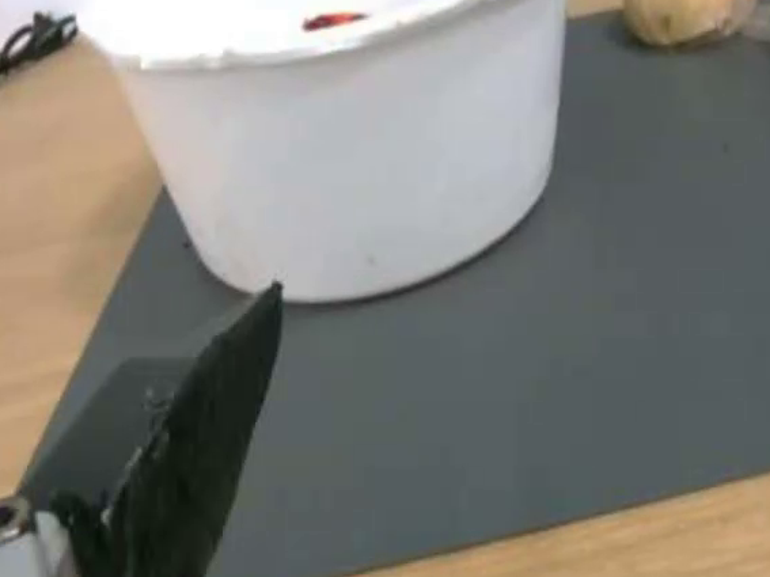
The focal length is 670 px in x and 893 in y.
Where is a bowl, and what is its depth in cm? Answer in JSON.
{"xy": [355, 94], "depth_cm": 22.5}
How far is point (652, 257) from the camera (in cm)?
27.3
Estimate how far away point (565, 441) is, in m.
0.209
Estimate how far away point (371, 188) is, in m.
0.246
